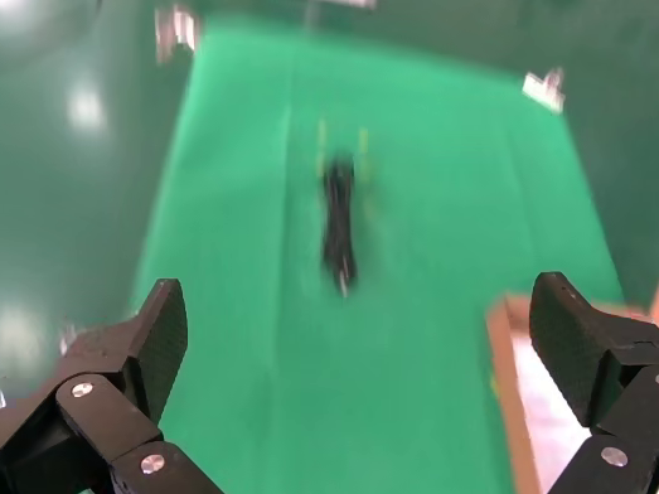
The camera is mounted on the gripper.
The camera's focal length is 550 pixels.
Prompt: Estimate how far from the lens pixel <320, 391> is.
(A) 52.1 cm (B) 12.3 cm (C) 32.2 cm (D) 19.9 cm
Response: A

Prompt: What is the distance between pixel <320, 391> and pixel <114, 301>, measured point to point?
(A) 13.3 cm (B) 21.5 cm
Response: B

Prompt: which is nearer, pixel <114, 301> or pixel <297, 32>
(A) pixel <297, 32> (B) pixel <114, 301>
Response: B

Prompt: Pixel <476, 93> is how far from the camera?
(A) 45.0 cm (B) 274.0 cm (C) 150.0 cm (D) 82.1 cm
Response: D

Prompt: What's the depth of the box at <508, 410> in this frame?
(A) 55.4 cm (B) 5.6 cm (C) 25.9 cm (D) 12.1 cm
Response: A

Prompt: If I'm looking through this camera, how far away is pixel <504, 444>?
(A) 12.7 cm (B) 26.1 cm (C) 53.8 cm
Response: C

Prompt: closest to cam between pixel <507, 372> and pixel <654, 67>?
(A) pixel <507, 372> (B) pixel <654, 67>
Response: A

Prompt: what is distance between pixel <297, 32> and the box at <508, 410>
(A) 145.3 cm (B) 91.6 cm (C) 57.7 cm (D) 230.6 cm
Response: C

